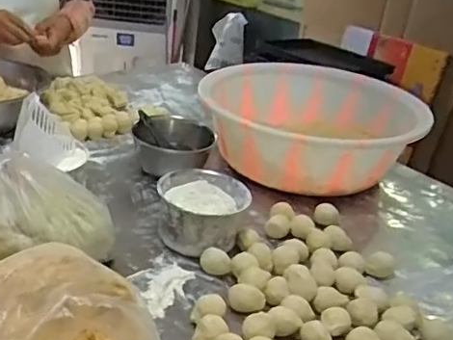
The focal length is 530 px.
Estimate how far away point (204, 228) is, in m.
0.848
